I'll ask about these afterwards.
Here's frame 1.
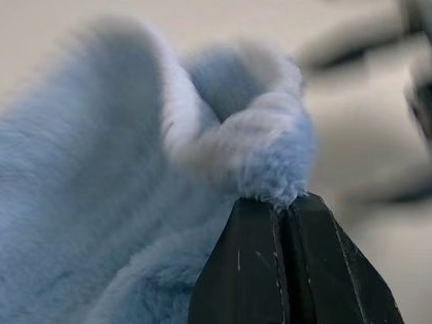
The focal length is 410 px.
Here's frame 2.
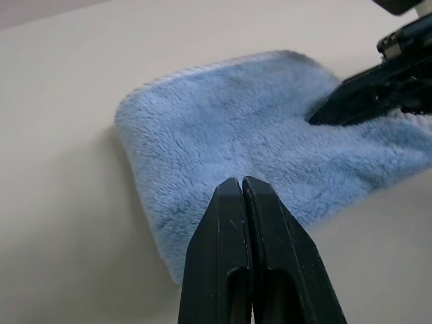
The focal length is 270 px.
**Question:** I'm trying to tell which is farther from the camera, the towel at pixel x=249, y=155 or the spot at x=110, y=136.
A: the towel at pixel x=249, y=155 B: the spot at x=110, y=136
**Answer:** B: the spot at x=110, y=136

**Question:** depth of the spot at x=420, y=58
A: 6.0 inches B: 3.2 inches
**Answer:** A: 6.0 inches

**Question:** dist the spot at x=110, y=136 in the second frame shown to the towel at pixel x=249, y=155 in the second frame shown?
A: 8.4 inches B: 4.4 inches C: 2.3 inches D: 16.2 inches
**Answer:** B: 4.4 inches

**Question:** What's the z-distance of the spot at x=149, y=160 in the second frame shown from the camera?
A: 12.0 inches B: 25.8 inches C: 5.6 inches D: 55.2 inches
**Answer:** C: 5.6 inches

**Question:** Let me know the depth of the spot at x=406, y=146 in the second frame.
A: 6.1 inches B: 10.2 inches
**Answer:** A: 6.1 inches

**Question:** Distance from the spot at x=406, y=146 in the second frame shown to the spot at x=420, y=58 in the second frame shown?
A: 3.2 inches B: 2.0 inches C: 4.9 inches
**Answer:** B: 2.0 inches

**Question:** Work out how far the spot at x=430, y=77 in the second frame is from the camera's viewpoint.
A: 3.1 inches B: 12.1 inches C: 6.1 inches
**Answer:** C: 6.1 inches

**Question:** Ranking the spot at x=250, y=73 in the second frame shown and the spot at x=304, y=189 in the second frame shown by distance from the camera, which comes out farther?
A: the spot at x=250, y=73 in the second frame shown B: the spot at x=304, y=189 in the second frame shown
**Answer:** A: the spot at x=250, y=73 in the second frame shown

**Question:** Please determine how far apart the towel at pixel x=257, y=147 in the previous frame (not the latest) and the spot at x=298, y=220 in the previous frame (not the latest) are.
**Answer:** 0.7 inches

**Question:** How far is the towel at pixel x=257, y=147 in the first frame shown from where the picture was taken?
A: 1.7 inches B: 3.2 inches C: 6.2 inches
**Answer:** B: 3.2 inches

